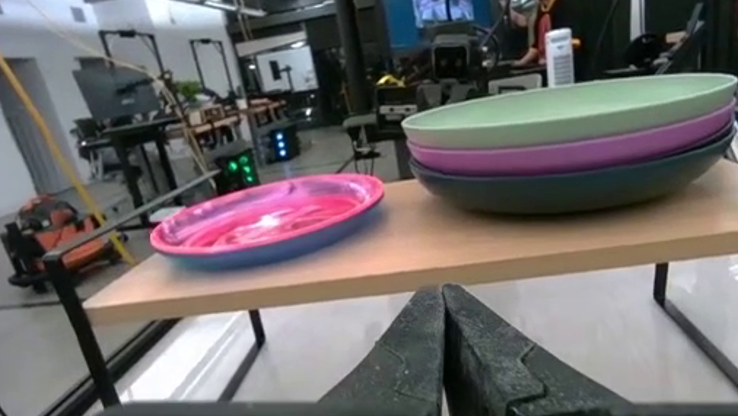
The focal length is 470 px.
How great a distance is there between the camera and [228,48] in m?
4.647

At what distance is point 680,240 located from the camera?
216 millimetres

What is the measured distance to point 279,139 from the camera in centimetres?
436.4

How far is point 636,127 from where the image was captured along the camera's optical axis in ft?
0.728

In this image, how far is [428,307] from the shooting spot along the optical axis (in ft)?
0.298

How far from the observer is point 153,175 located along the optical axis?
4017 mm

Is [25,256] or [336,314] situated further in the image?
[25,256]

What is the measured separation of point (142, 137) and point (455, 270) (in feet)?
13.421

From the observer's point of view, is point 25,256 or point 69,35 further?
point 69,35

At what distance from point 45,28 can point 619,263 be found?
5.699 meters

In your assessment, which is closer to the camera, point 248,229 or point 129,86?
point 248,229

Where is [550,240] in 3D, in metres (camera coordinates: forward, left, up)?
(0.241, -0.095, -0.017)

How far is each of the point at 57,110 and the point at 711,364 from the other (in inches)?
220.37

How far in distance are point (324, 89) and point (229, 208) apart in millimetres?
4253

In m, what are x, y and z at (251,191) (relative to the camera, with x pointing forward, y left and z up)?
(0.397, 0.096, 0.013)

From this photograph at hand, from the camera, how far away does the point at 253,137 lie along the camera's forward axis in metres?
4.401

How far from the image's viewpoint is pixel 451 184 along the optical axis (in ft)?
0.876
